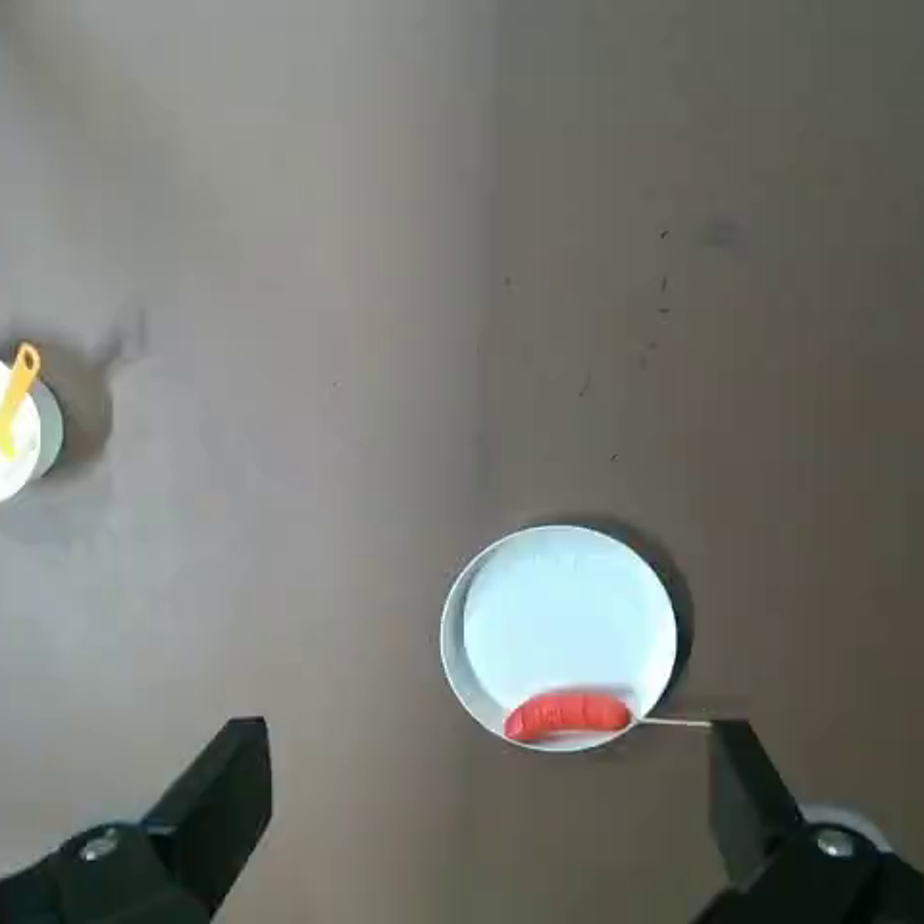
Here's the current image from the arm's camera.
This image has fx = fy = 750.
L/R of the white plate seen at (557,607) w.r.t. gripper	Right.
